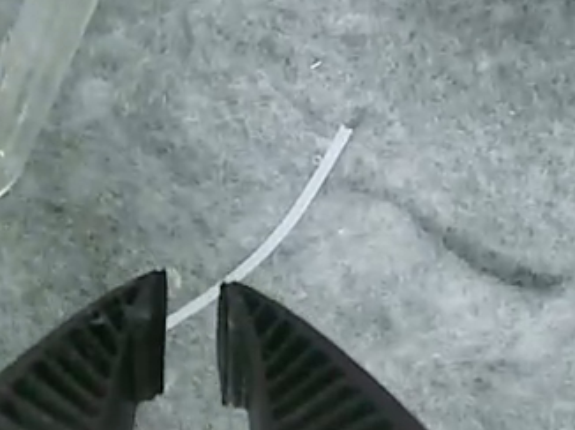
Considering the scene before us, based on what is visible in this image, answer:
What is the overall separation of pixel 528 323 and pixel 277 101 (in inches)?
3.45

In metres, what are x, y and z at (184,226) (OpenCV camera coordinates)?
(-0.028, 0.003, 0.215)

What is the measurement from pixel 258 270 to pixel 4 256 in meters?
0.072

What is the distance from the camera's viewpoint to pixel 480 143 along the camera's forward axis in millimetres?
204

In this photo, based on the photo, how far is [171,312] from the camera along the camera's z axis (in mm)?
221

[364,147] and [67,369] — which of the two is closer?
[67,369]

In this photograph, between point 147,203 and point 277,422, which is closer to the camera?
point 277,422

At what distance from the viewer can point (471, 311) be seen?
21.3 cm

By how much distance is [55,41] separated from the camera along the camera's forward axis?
0.205 m

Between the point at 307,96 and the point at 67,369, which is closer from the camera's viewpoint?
the point at 67,369

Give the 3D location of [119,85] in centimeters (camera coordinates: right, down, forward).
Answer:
(-4.5, -3.4, 20.7)

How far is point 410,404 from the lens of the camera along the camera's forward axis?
0.727 feet

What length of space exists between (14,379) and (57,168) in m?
0.119

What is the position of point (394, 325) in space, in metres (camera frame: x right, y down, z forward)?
(0.029, 0.029, 0.216)

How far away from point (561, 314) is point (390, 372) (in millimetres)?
47

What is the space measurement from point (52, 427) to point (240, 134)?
0.122m

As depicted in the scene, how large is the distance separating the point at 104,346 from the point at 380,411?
4.1 centimetres

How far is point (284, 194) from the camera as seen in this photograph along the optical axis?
21.1 centimetres

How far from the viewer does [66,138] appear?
21.2cm

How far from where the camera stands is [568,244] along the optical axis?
208 mm

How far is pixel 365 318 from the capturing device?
0.711 ft
